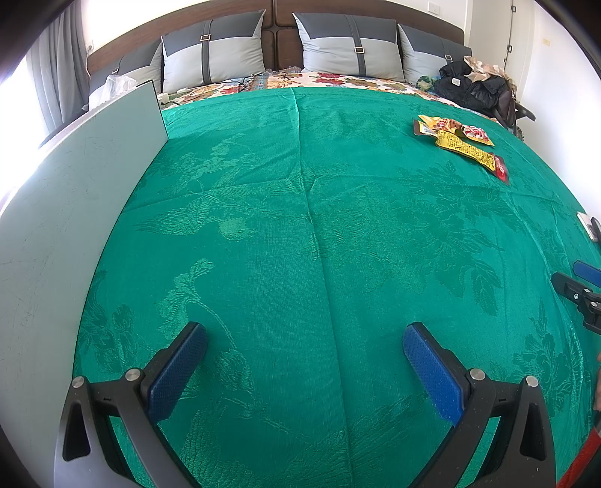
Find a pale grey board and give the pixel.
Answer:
(75,195)

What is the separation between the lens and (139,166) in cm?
20.4

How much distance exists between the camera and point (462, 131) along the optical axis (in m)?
0.273

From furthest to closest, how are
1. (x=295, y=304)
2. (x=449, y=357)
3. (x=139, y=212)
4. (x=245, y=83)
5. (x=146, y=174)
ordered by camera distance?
(x=245, y=83) → (x=146, y=174) → (x=139, y=212) → (x=295, y=304) → (x=449, y=357)

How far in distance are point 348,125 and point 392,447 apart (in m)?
0.323

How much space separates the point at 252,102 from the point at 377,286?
15.20 inches

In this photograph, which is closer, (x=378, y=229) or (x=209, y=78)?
(x=378, y=229)

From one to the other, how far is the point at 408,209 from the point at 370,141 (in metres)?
0.118

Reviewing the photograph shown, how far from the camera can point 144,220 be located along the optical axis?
164 millimetres

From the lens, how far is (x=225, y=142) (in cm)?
23.8

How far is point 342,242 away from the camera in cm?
14.7

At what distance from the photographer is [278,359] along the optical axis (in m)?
0.105

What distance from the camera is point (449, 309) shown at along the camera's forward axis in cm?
11.8

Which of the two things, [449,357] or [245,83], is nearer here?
[449,357]

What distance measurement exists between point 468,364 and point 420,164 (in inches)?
7.88

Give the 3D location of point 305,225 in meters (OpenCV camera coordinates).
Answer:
(0.001, -0.022, 0.156)

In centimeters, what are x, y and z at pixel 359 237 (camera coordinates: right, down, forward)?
(3.7, -1.4, 15.0)

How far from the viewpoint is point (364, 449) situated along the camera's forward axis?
0.077m
